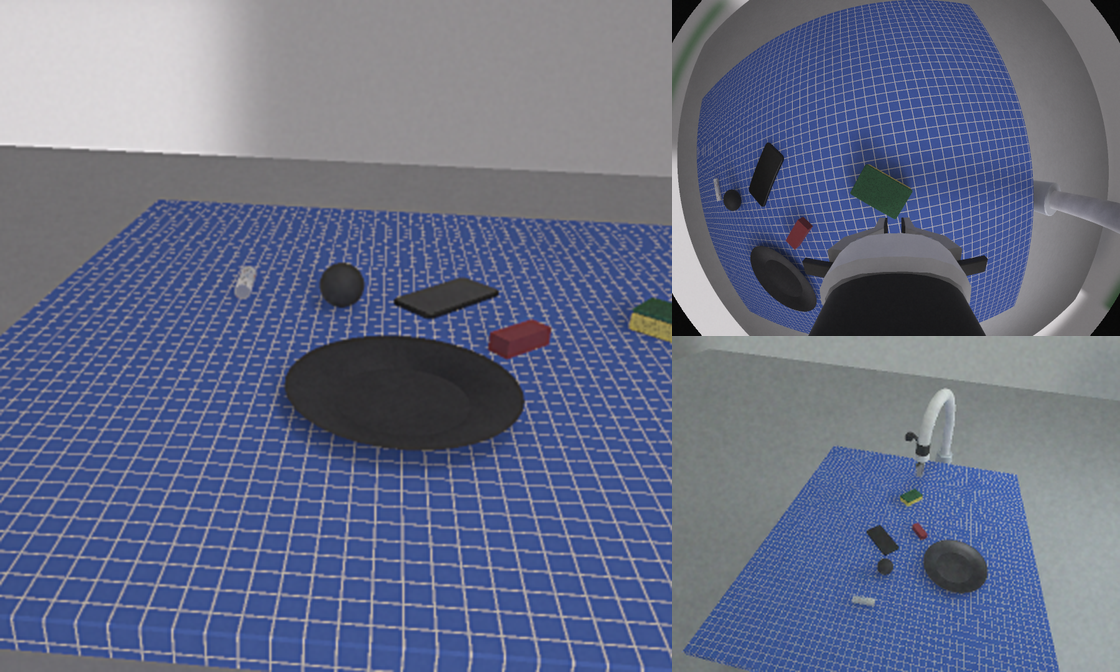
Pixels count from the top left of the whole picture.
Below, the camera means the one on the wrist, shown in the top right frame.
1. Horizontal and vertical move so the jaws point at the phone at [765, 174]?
left 287 mm / up 46 mm
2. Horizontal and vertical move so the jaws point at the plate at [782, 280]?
left 308 mm / down 247 mm
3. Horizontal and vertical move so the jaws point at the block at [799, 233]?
left 191 mm / down 71 mm
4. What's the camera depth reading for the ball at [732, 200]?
238 mm
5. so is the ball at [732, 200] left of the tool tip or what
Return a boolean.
true
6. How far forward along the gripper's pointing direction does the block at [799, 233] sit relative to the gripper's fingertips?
113 mm
